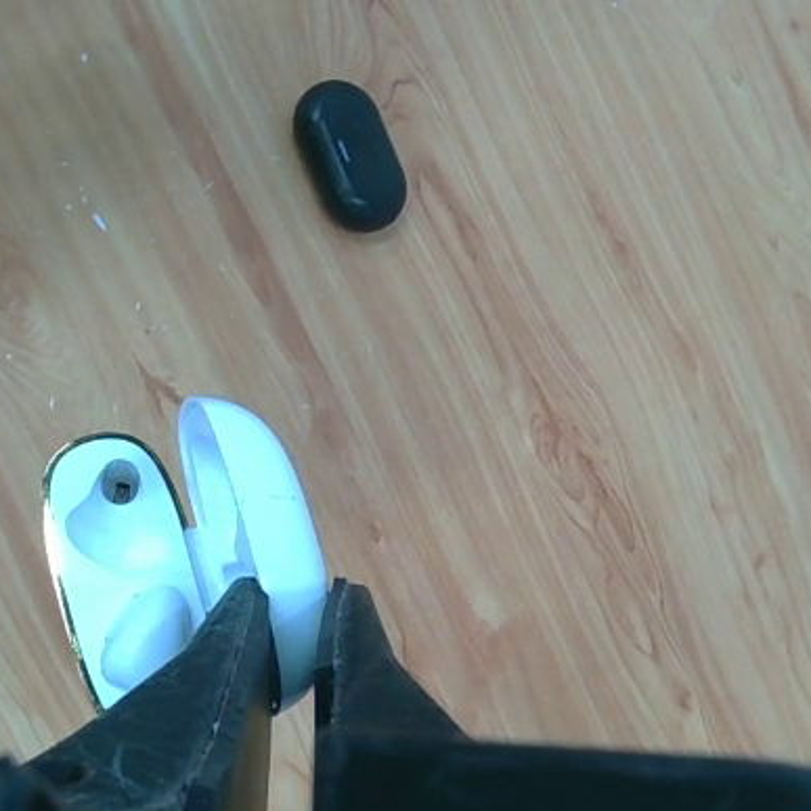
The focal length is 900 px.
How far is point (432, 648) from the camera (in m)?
0.407
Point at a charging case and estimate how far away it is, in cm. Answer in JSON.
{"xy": [143, 566], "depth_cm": 14.5}
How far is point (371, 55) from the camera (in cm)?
41.4
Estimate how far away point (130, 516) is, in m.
0.147
